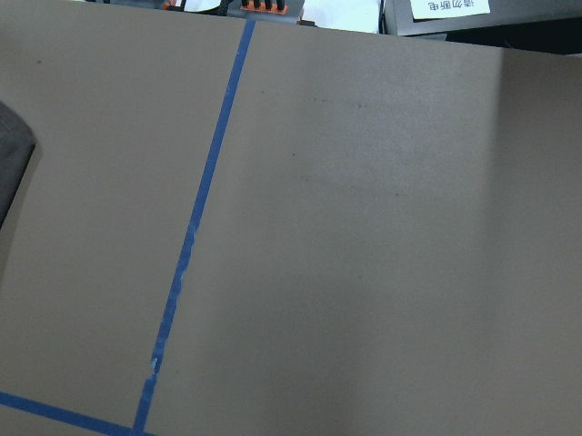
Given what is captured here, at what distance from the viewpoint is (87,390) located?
1.187 feet

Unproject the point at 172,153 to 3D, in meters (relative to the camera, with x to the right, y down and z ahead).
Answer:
(-0.116, -0.061, 0.407)

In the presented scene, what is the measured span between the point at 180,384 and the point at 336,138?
25.8cm

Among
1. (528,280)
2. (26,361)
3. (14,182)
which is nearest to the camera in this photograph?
(528,280)

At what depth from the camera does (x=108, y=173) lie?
409 millimetres

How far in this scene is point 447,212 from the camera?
36.7 cm

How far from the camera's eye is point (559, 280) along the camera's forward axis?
13.57 inches

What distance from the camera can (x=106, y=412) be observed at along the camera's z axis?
35.6cm

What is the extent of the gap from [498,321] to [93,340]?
34.6cm

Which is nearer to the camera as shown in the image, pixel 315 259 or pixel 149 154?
pixel 315 259

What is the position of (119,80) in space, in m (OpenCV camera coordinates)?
(-0.178, -0.141, 0.433)

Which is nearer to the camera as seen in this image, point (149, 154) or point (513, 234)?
point (513, 234)

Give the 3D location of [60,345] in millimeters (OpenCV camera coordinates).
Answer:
(-206, 115, 374)

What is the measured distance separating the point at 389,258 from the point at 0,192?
1.247 feet

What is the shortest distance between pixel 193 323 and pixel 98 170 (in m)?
0.179

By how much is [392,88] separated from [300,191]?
13.3 cm

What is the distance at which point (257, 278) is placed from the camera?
0.370 m

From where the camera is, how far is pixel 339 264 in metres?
0.366

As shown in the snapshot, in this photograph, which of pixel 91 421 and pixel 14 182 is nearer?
pixel 91 421

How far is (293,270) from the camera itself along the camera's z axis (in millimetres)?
369

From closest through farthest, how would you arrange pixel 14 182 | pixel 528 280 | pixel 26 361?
pixel 528 280 → pixel 26 361 → pixel 14 182

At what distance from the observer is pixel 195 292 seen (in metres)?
0.372

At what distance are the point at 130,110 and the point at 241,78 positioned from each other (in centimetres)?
11.6
